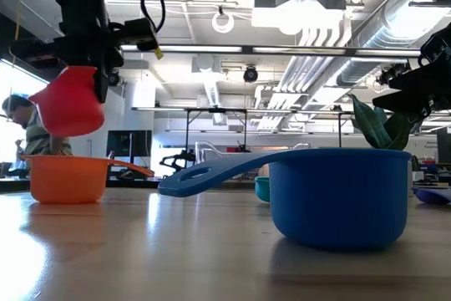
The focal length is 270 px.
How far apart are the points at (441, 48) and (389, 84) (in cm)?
10.9
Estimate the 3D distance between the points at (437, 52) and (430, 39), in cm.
2.1
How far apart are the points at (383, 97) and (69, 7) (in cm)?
47.0
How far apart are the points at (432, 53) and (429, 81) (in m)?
0.095
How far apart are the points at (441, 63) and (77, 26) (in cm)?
47.5
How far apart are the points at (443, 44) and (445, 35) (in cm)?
1.2
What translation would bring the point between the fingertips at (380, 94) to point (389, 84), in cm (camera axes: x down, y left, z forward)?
-0.6, 0.4, -3.2
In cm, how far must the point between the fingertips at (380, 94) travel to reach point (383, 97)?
3.4
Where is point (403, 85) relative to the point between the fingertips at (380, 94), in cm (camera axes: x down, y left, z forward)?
-0.3, -1.1, -3.9
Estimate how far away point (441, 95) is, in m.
0.396
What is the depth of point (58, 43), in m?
0.359
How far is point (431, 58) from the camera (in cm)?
42.1
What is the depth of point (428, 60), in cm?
42.7
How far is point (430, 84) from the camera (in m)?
0.351
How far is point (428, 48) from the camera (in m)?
0.416
